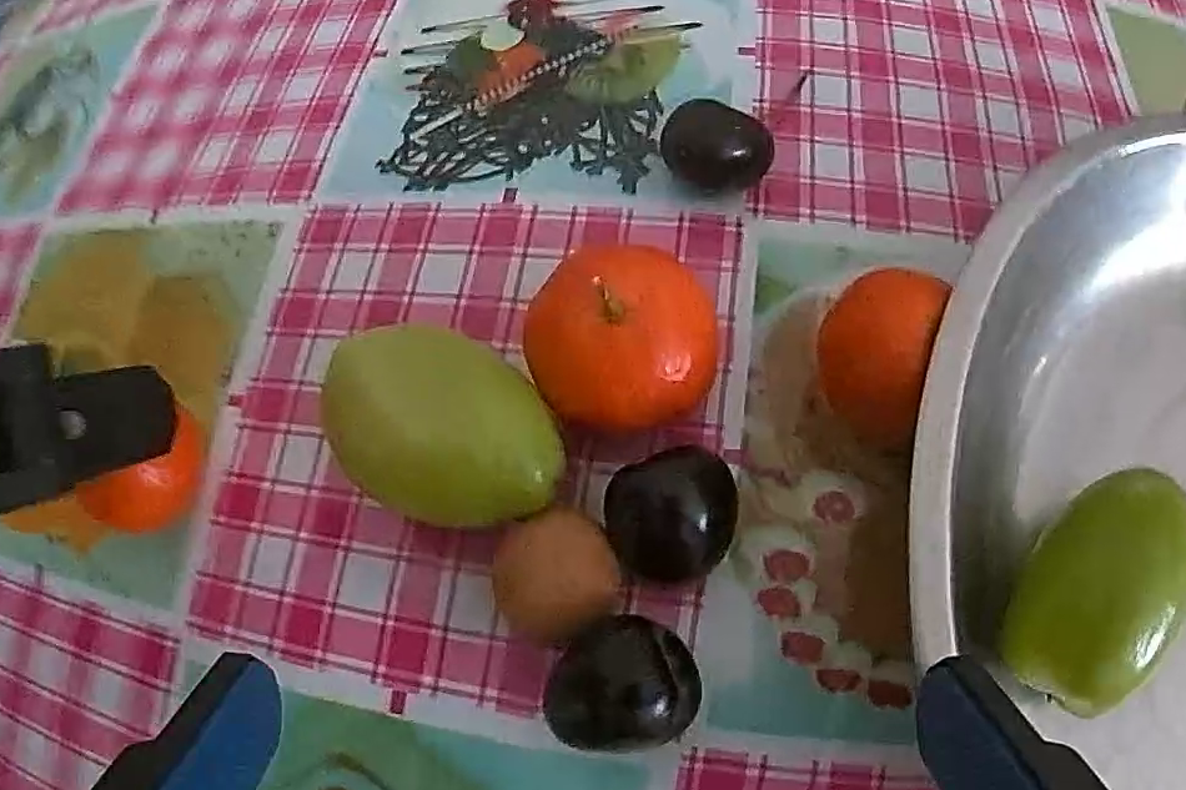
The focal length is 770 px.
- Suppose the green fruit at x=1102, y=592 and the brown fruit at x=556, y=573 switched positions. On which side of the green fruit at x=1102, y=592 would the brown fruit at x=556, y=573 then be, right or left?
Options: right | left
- right
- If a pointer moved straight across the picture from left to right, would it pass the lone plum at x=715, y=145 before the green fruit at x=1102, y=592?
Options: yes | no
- yes
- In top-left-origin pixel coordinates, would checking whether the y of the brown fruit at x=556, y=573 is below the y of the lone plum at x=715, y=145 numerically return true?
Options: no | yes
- no
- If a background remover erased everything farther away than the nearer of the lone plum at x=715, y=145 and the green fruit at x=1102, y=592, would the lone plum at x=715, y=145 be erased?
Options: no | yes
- yes
